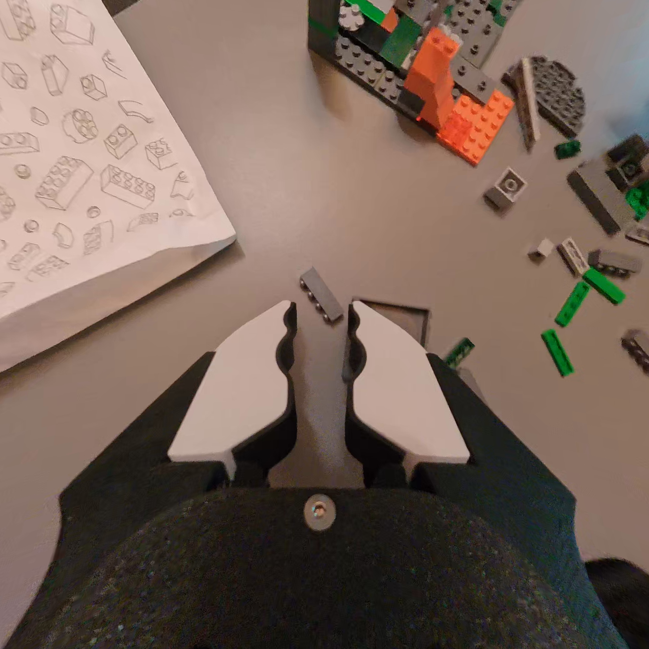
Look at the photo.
### How far away from the viewer does pixel (161, 268) sit? Roughly is fine.
0.14 m.

### From where the camera stands, is pixel (360, 316) or pixel (533, 72) closer?
Pixel (360, 316) is nearer the lens.

### quick check: pixel (445, 185) or pixel (265, 364) closer to cam?
Looks like pixel (265, 364).

### For this image, is pixel (140, 30) less than 0.3 m away from the camera? Return a boolean.
True

